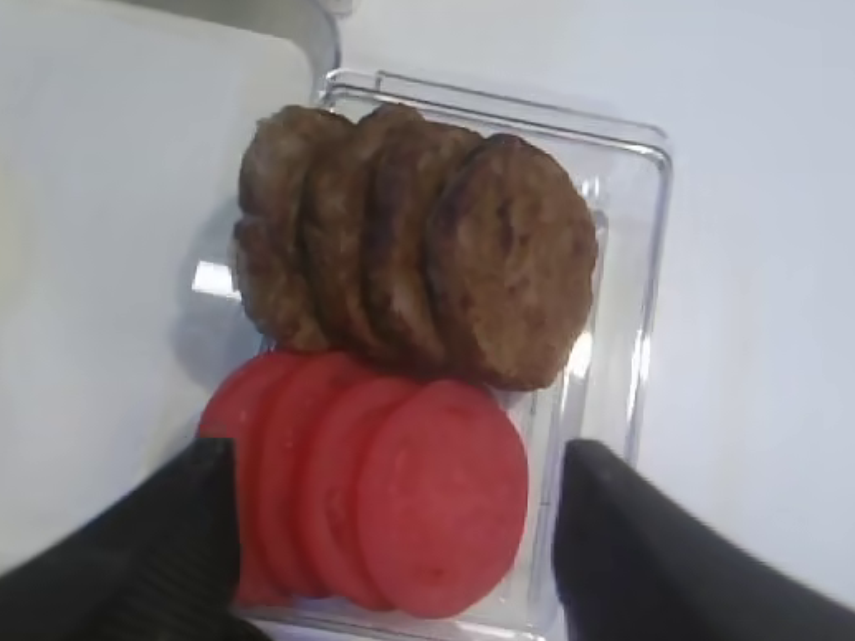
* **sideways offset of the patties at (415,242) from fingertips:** Right by 0.006 m
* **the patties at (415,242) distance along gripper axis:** 0.158 m
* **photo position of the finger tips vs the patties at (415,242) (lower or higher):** Lower
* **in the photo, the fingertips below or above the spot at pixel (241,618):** Above
